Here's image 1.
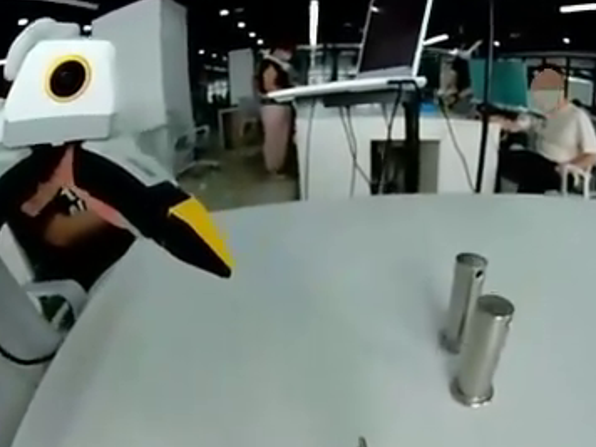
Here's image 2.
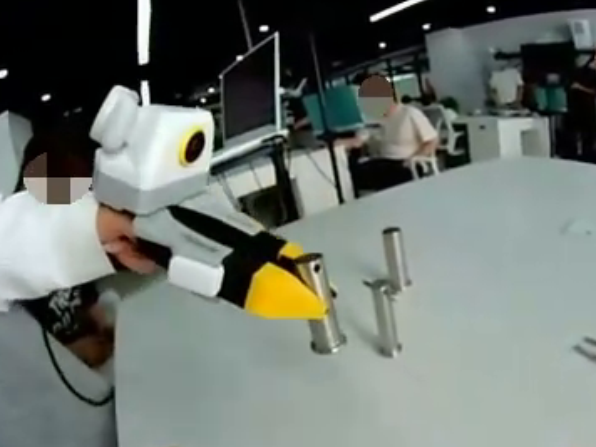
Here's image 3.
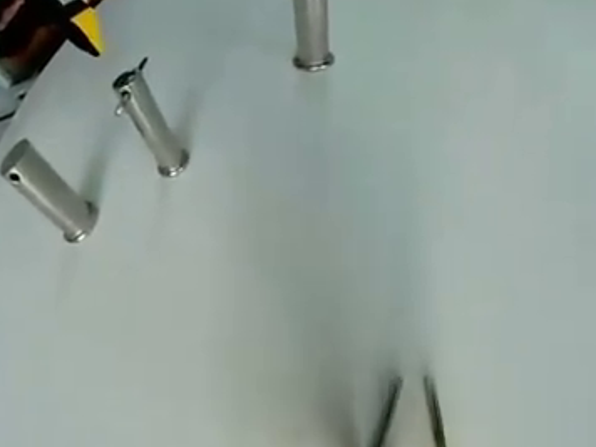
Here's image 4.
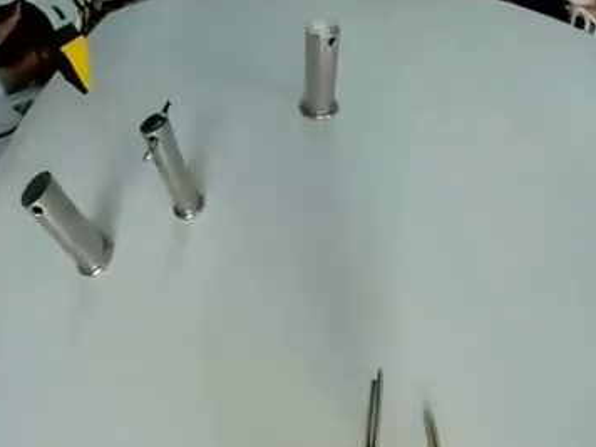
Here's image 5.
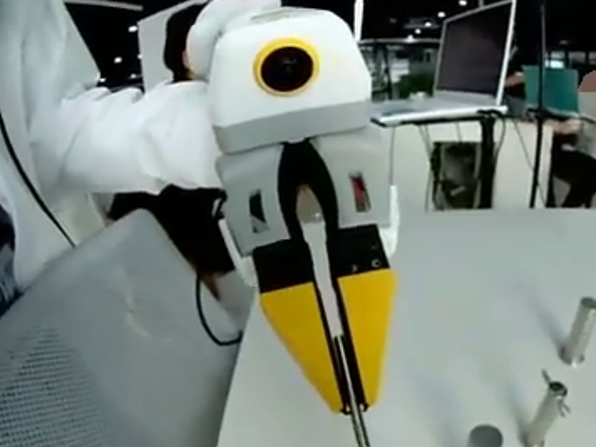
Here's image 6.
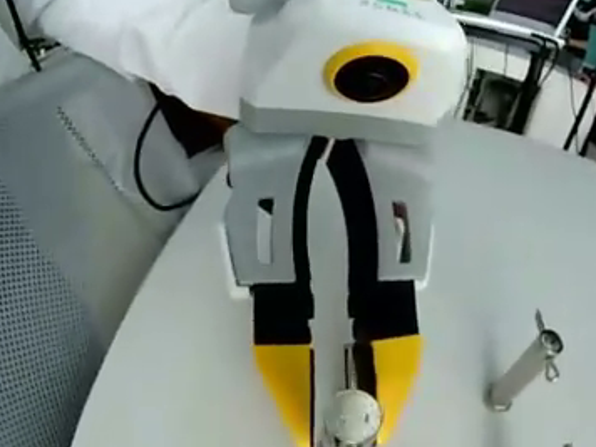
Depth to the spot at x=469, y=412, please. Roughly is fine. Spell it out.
Fifteen centimetres.
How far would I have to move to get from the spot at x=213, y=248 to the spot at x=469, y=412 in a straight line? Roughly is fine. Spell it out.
Twenty centimetres.
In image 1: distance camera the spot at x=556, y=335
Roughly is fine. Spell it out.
Twenty centimetres.
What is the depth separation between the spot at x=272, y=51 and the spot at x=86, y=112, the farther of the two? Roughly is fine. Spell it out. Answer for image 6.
Fourteen centimetres.
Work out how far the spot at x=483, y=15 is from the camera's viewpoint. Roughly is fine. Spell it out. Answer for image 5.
Sixty-three centimetres.
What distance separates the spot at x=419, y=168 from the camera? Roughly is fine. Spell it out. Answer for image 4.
Twenty-one centimetres.
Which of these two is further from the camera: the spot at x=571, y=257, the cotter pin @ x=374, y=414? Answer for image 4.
The spot at x=571, y=257.
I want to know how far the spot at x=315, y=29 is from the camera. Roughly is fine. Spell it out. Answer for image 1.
Four hundred forty-one centimetres.
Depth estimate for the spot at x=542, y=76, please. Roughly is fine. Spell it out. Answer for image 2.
Three hundred nine centimetres.
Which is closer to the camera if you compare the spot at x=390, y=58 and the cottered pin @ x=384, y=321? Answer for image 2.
The cottered pin @ x=384, y=321.
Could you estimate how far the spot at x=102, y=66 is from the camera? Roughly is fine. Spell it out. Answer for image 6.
Twenty-four centimetres.
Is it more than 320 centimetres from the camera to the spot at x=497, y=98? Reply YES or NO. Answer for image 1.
NO.
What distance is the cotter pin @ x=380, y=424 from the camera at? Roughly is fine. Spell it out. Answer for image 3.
Eleven centimetres.
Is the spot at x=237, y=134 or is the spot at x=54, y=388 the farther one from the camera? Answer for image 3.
The spot at x=237, y=134.
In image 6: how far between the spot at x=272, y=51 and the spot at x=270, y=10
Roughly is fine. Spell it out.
Two centimetres.
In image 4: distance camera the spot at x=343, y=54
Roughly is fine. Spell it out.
Twenty-nine centimetres.
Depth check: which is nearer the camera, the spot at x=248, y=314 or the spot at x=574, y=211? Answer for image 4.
The spot at x=248, y=314.
